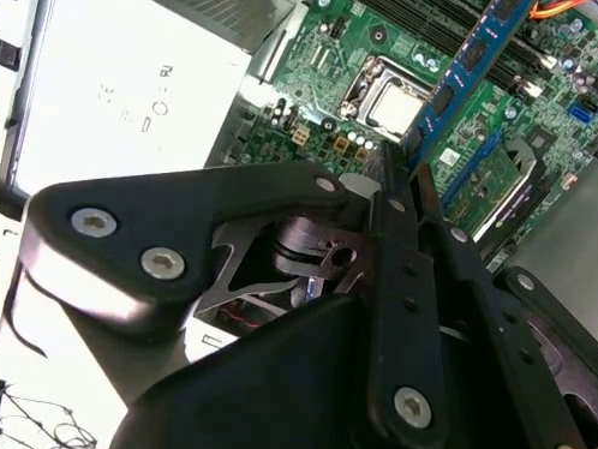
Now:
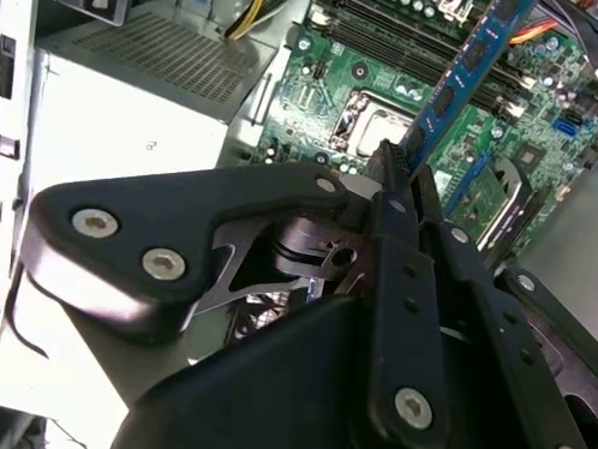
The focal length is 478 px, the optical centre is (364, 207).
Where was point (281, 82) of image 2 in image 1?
[295, 39]
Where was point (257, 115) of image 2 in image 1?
[266, 73]
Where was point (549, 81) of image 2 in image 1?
[569, 63]
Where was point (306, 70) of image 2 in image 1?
[324, 27]
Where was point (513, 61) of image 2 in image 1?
[535, 40]
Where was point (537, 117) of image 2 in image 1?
[552, 100]
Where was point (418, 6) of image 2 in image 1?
out of view
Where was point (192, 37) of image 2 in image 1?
out of view
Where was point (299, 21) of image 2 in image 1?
out of view
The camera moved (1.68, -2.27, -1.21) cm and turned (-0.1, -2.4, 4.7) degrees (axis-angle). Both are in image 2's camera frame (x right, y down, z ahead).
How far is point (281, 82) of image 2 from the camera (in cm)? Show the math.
Same point in image 1: (295, 39)
Lens distortion: small
Corrected for the turn = (295, 39) rotated by (0.1, 2.4, -4.7) degrees = (302, 44)
Parallax in y = 44 - 82 = -38 px
Pixels from centre = 44 - 207 = -163 px
Depth = (focal length * move down - pixels from centre * move ahead) / parallax = (478 * (-2.27) - (-163) * (-1.21)) / (-38) = (-1085.06 - 197.23) / (-38) = -1282.29 / (-38) = 33.7 cm
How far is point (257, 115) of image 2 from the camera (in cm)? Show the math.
Same point in image 1: (266, 73)
Lens distortion: small
Corrected for the turn = (266, 73) rotated by (0.1, 2.4, -4.7) degrees = (276, 81)
Parallax in y = 81 - 115 = -34 px
Pixels from centre = 81 - 207 = -126 px
Depth = (focal length * move down - pixels from centre * move ahead) / parallax = (478 * (-2.27) - (-126) * (-1.21)) / (-34) = (-1085.06 - 152.46) / (-34) = -1237.52 / (-34) = 36.4 cm
